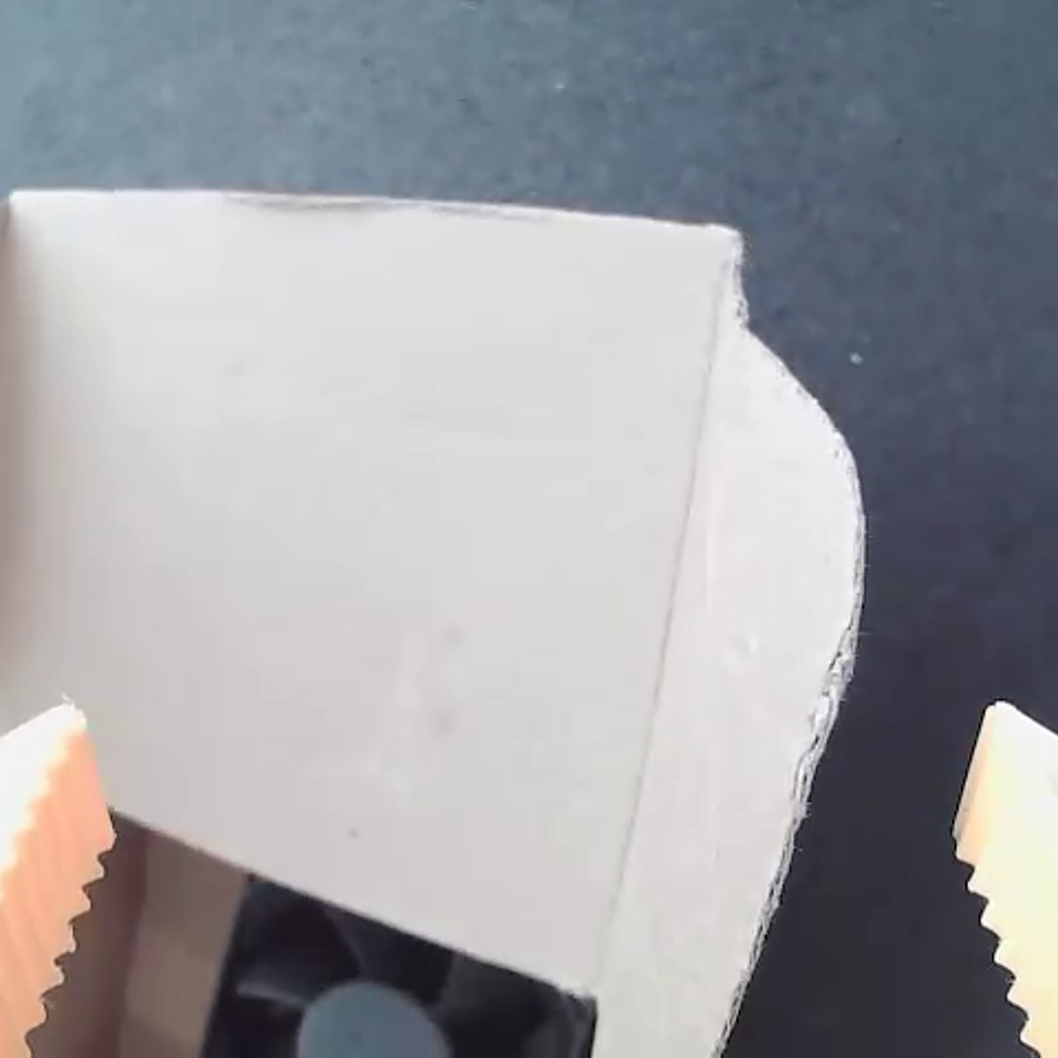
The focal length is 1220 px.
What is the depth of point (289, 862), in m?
0.212
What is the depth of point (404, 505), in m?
0.198
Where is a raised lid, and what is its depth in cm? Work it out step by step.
Pixel: (347, 552)
Edges: (306, 892), (341, 198)
Size in the image = √((341 - 306)² + (892 - 198)²) = 695 px
True size ≈ 12.3 cm
Depth = focal length × true size / size in the image = 1220 × 12.3 / 695 = 21.6 cm
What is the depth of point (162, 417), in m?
0.218
